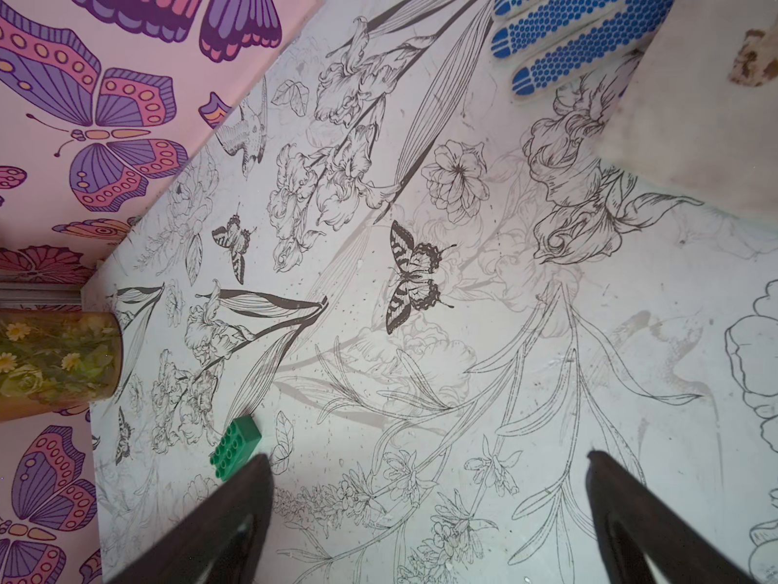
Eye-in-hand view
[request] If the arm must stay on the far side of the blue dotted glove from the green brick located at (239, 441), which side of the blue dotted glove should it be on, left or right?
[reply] right
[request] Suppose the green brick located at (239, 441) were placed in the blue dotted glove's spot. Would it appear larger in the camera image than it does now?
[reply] yes
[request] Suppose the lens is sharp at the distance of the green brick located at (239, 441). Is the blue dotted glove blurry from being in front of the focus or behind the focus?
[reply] in front of the focus
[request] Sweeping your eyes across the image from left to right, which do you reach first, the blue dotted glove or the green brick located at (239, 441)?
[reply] the green brick
